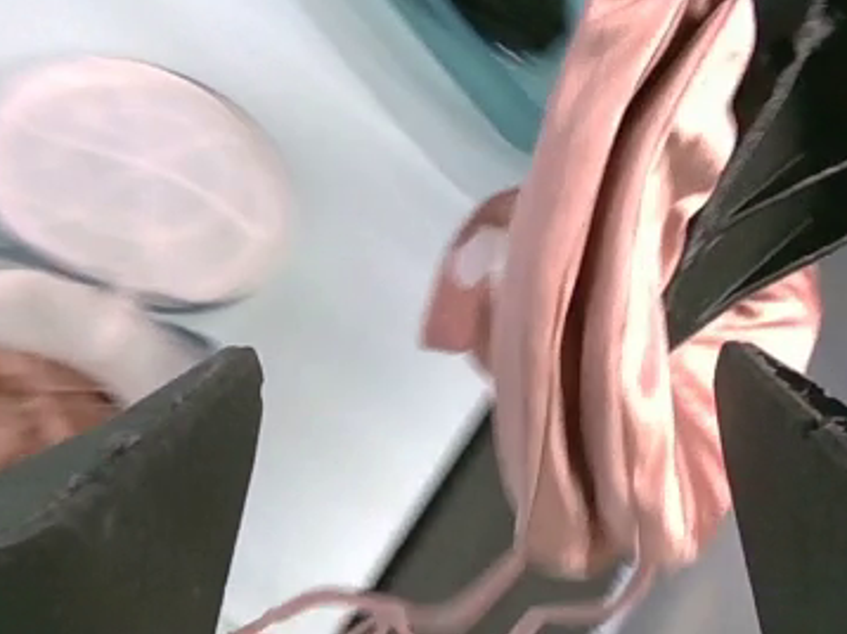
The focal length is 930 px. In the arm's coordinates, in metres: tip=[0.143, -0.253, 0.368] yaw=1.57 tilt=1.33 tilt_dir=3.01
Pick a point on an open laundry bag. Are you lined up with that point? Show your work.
Open laundry bag: at (136, 176)
Where the gripper would land if it went straight down: (165, 561)
Offset right in the picture ≈ -0.042 m
Offset up in the picture ≈ 0.192 m
Picture right, in the arm's axes = (cos(yaw), sin(yaw)) = (cos(1.57), sin(1.57)) = (0.001, 1.000)
Picture up, in the arm's axes = (-sin(yaw), cos(yaw)) = (-1.000, 0.001)
Move = offset right × picture right + offset up × picture up = -0.042 × (0.001, 1.000) + 0.192 × (-1.000, 0.001) = (-0.192, -0.042) m
New position = tip + move = (0.143, -0.253) + (-0.192, -0.042) = (-0.049, -0.295) m
Distance to move = √((-0.192)² + (-0.042)²) = 0.197 m
Lined up (within 0.02 m)? 0.197 ≥ 0.02, so no
